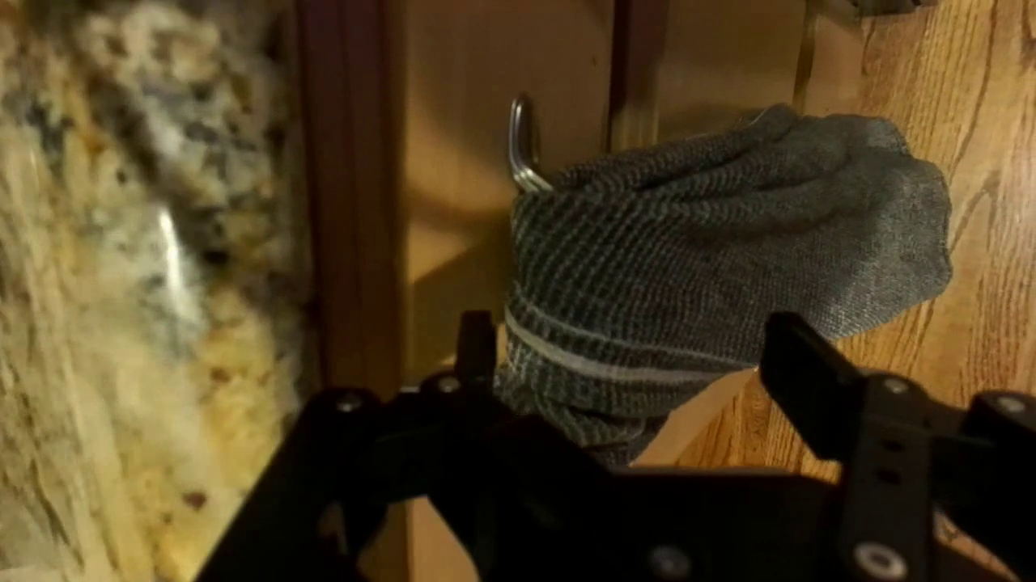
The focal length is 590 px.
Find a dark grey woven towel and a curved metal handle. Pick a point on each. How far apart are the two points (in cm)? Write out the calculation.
Dark grey woven towel: pixel (699, 233), depth: about 20.2 cm
Curved metal handle: pixel (523, 158), depth: about 18.8 cm
Gap in the image plane: about 6.4 cm
Depth gap = 20.2 - 18.8 = 1.4 cm
Total distance = sqrt(gap in the image plane^2 + depth gap^2) = sqrt(6.4^2 + 1.4^2) = 6.6 cm
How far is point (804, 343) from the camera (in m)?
0.142
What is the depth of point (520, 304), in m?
0.184
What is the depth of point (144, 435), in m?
0.102
